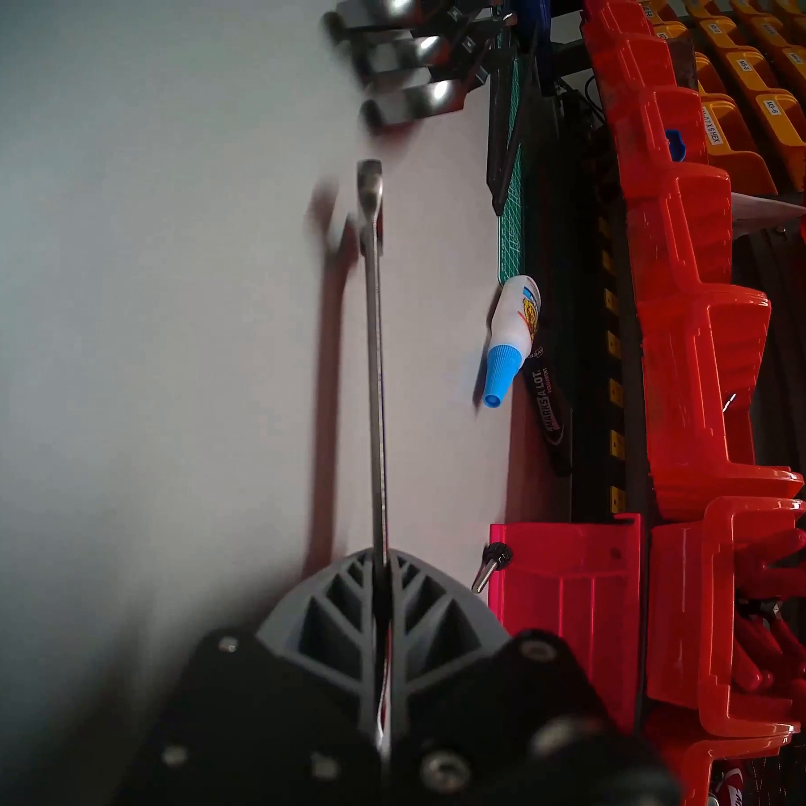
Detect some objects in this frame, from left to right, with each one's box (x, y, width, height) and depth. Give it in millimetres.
1. white glue bottle: [483, 275, 58, 133], 244 mm
2. red plastic bin: [489, 514, 152, 219], 212 mm
3. green cutting mat: [498, 59, 26, 224], 309 mm
4. red plastic bin: [608, 86, 101, 116], 273 mm
5. red plastic bin: [627, 164, 106, 142], 232 mm
6. red plastic bin: [638, 285, 165, 235], 206 mm
7. red plastic bin: [646, 496, 159, 241], 174 mm
8. yellow plastic bin: [702, 95, 76, 100], 390 mm

